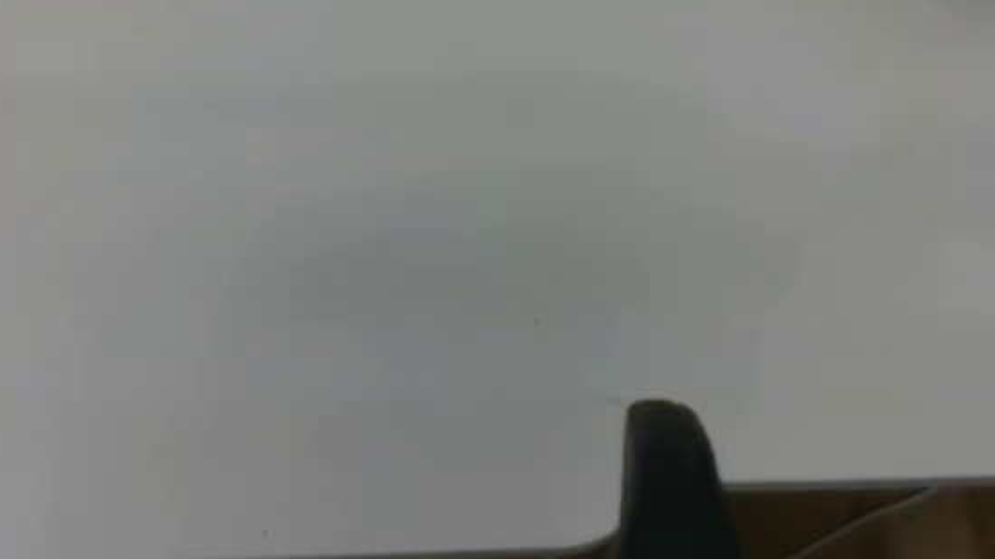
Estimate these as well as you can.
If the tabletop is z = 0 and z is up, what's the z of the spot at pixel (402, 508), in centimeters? 0.0 centimeters
